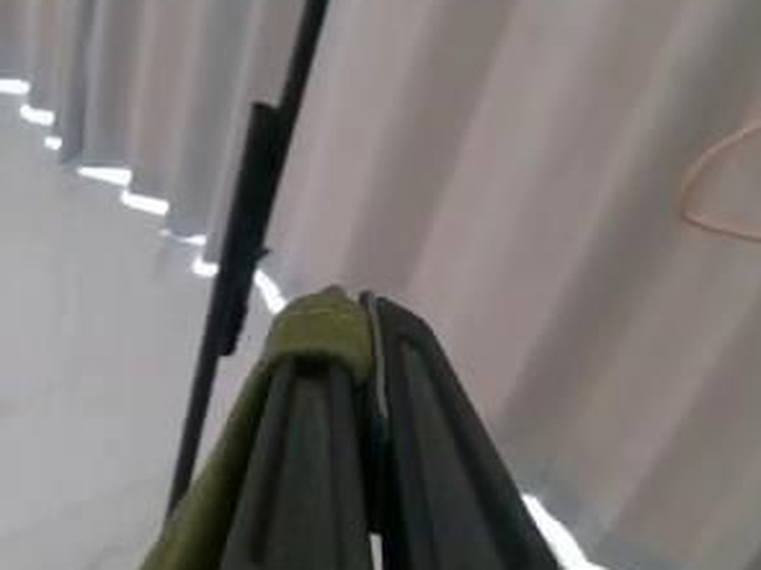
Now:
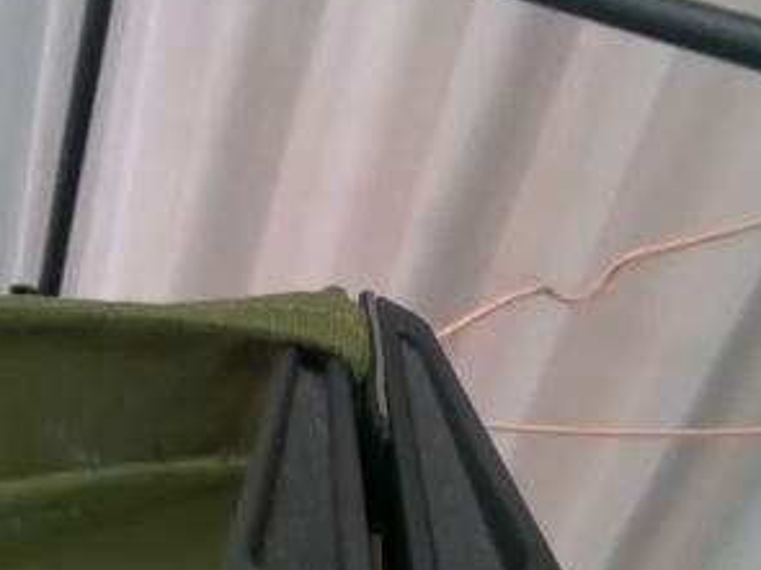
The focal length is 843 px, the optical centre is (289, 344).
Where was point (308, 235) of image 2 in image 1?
[543, 79]
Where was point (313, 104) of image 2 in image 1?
out of view
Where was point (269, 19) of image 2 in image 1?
out of view
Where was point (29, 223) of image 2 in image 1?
[252, 62]
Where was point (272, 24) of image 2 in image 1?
out of view
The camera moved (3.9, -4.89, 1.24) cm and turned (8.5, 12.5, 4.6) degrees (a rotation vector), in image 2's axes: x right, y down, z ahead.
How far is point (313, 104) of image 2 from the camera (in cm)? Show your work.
Match in image 1: out of view, so can't triangulate
Depth ≈ 130.6 cm
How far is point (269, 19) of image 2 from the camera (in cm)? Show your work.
Match in image 1: out of view, so can't triangulate
Depth ≈ 130.6 cm
